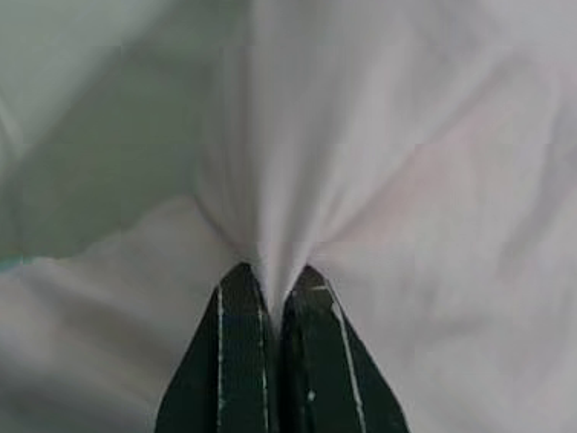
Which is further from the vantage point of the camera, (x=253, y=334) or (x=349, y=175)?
(x=349, y=175)

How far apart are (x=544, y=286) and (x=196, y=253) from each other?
0.075m

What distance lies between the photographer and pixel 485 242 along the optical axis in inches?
5.29

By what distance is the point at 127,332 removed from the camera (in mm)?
130

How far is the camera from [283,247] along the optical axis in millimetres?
104

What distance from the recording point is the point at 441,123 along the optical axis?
132mm

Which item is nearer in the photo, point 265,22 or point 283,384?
point 283,384

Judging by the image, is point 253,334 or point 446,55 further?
point 446,55

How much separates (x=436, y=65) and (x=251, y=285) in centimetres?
7.0

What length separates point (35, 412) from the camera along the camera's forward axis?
132mm

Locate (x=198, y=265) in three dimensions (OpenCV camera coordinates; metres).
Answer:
(-0.019, 0.010, 0.128)

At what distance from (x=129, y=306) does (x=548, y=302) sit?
0.294 feet

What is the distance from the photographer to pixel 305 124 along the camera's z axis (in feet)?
0.387

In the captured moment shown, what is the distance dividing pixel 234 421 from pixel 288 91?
0.233ft

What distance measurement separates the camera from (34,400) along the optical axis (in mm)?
131

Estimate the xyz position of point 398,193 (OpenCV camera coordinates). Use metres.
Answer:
(0.022, -0.005, 0.130)

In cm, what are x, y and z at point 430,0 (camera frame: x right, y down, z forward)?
(3.2, -4.9, 14.3)

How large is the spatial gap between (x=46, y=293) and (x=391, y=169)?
79mm

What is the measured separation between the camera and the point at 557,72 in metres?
0.149

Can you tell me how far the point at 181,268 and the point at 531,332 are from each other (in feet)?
0.244

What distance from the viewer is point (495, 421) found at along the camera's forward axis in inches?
5.03
